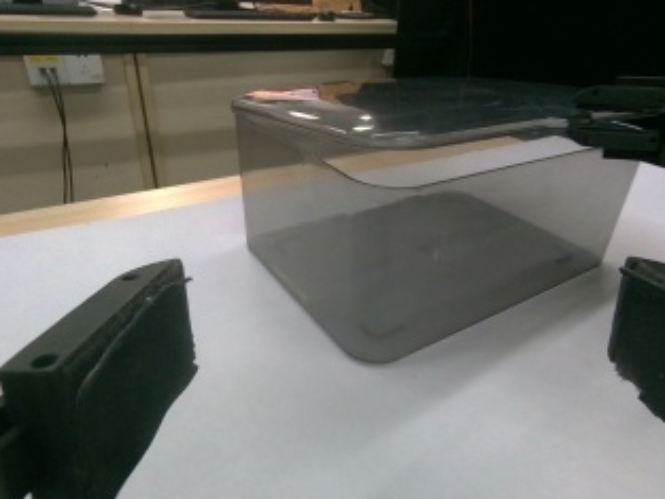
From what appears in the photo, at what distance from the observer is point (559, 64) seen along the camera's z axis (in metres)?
1.25

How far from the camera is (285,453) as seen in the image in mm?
192

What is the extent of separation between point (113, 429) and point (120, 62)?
143.2 cm

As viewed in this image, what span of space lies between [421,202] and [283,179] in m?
0.09

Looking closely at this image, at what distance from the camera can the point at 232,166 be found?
162.5 centimetres

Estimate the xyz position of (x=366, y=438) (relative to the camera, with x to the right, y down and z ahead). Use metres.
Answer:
(0.015, 0.082, 0.199)

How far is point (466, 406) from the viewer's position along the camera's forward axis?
0.21 meters

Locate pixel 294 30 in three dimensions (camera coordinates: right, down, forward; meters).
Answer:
(-0.094, -0.547, 1.155)

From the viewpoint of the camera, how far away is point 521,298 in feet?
0.93

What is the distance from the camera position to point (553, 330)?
0.27m

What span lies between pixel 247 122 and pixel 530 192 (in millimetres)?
166

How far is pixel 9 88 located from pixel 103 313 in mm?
1391

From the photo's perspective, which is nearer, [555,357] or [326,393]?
[326,393]

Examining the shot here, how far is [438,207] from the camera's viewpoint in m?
0.20

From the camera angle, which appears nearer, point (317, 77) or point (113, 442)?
point (113, 442)

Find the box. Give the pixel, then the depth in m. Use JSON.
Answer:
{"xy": [434, 249], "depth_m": 0.215}

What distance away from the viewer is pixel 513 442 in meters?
0.20

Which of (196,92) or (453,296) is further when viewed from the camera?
(196,92)
